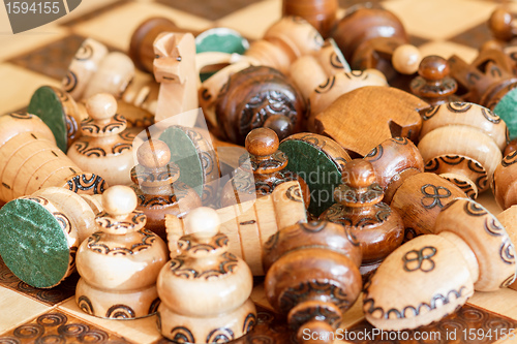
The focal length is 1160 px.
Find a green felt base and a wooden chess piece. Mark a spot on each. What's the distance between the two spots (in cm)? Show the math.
Green felt base: pixel (313, 173), depth ~ 45.3 cm
Wooden chess piece: pixel (250, 223), depth ~ 42.3 cm
Offset in the image plane ~ 3.1 cm
Depth offset = 45.3 - 42.3 = 3.0 cm
Straight-line distance = sqrt(offset in the image plane**2 + depth offset**2) = sqrt(3.1**2 + 3.0**2) = 4.3 cm
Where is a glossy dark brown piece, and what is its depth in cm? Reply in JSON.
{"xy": [312, 275], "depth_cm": 38.3}
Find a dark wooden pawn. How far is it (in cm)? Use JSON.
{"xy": [366, 214], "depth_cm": 42.2}
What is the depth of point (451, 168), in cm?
47.2
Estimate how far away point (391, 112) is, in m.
0.48
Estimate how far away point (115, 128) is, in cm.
47.8
